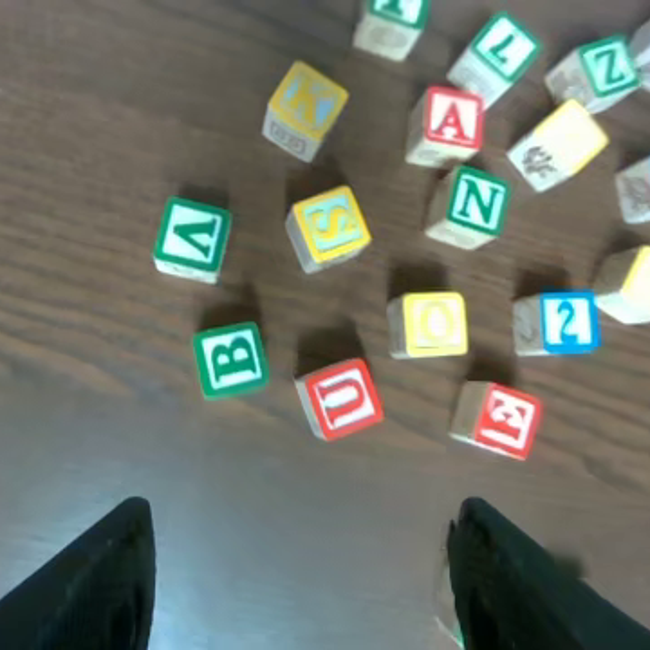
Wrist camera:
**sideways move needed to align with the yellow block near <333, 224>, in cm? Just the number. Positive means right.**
1.6

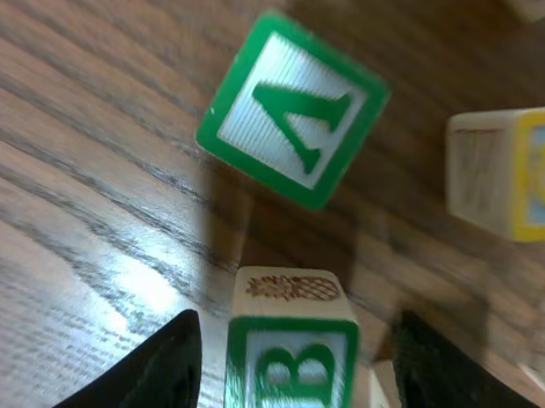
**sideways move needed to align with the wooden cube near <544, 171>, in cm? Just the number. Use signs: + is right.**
5.7

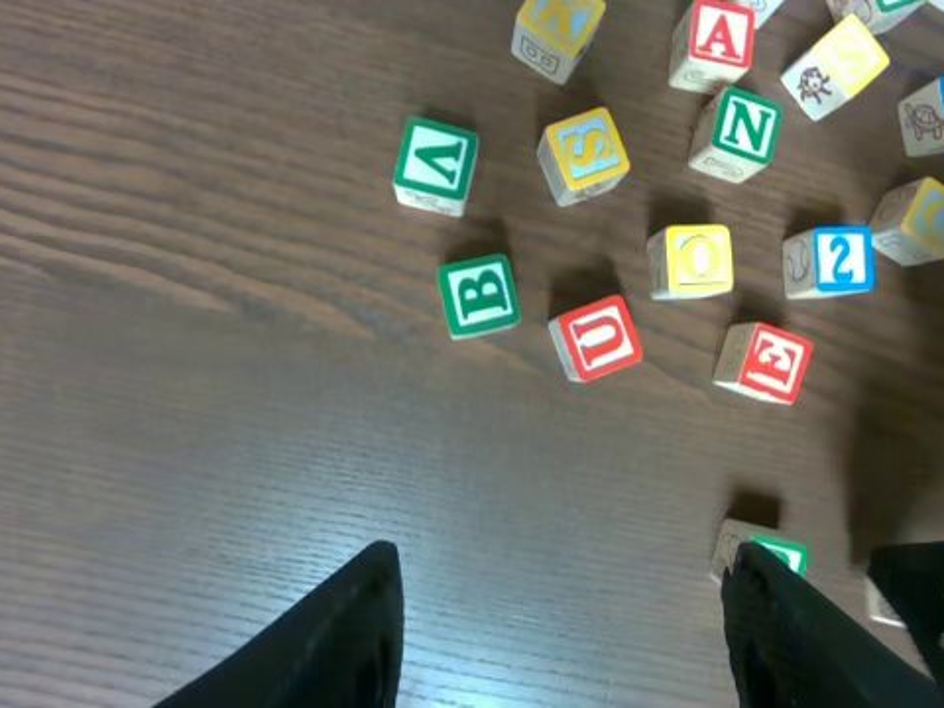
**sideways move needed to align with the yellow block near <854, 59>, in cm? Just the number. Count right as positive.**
13.8

